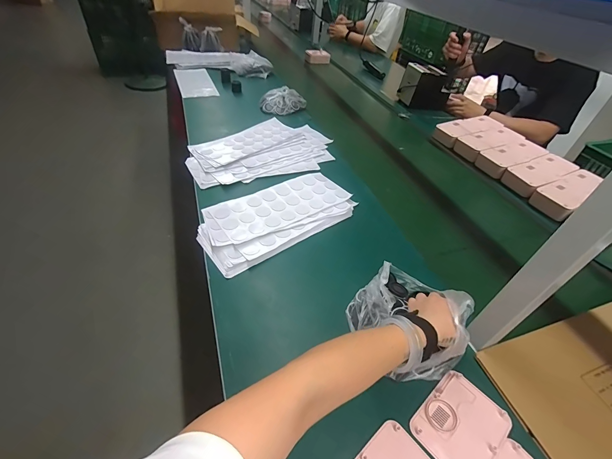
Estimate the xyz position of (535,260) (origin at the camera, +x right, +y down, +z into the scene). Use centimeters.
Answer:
(29.6, 4.0, 38.3)

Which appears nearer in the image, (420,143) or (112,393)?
(112,393)

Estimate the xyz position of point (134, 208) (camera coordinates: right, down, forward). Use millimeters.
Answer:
(-999, -123, 1732)

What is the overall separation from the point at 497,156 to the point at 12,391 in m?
1.484

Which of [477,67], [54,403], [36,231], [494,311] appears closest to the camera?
[494,311]

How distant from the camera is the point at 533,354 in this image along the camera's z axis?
533 mm

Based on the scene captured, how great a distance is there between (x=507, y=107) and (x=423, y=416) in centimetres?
148.6

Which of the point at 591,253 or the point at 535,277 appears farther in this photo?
the point at 535,277

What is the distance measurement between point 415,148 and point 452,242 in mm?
646

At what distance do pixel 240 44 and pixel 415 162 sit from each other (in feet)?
3.878

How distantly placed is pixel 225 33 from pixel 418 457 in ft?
5.914

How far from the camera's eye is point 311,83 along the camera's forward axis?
2.313 m

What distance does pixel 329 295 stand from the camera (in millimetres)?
558

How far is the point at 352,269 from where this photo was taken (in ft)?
1.965

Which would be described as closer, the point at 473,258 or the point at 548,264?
the point at 548,264

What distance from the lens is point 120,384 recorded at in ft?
3.169

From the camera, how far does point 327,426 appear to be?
1.286 feet

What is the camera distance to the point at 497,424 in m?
0.413

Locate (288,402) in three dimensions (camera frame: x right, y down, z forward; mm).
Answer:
(-15, 148, 254)

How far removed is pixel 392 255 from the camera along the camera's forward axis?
2.094 ft

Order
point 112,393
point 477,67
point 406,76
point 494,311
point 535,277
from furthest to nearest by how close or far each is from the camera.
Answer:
point 477,67 > point 406,76 > point 112,393 > point 494,311 > point 535,277

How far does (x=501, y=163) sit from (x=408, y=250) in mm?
501

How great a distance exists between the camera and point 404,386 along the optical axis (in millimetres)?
447
